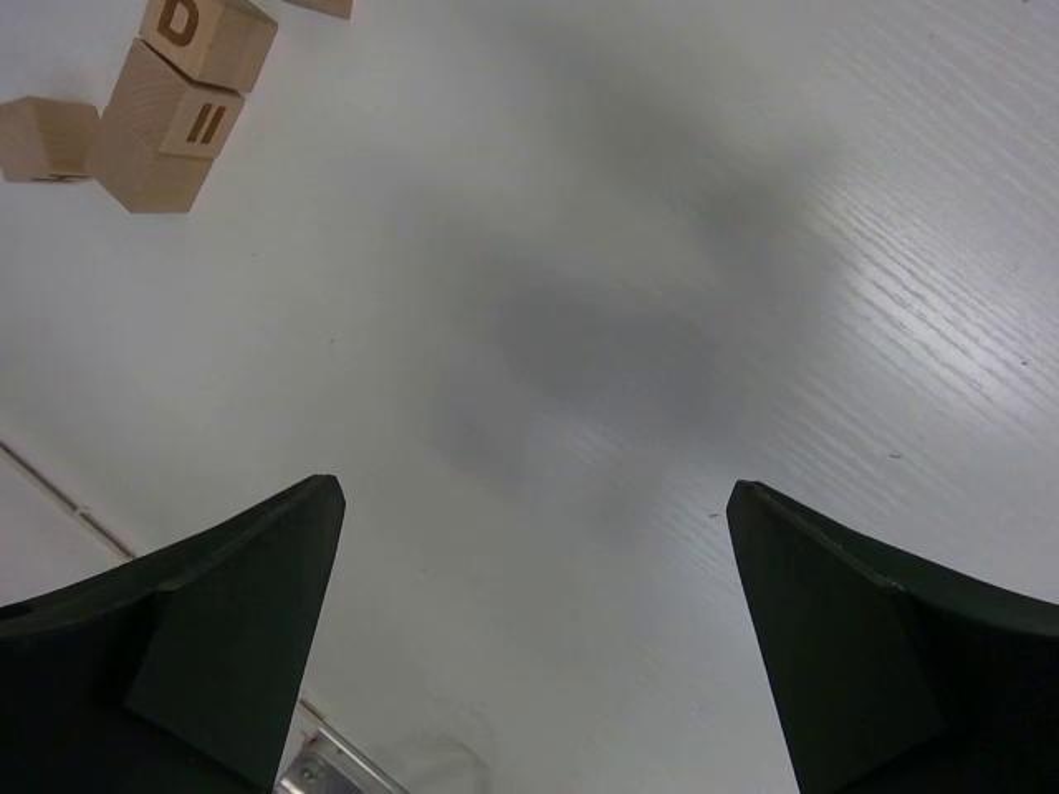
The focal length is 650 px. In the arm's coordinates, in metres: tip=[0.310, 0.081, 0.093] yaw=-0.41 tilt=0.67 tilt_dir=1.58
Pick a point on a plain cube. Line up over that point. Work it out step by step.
Plain cube: pixel (45, 133)
Where the gripper would land: (619, 392)
Offset right in the picture: about -0.239 m
Offset up in the picture: about 0.102 m
Picture right, in the arm's axes = (cos(yaw), sin(yaw)) = (cos(-0.41), sin(-0.41)) = (0.917, -0.399)
Picture up, in the arm's axes = (-sin(yaw), cos(yaw)) = (0.399, 0.917)
Move = offset right * picture right + offset up * picture up = -0.239 * (0.917, -0.399) + 0.102 * (0.399, 0.917) = (-0.178, 0.189) m
Target = tip + move = (0.310, 0.081) + (-0.178, 0.189) = (0.132, 0.270) m
Length of the move = sqrt((-0.178)^2 + 0.189^2) = 0.260 m
Lined up already (within 0.02 m)? 0.260 >= 0.02, so no
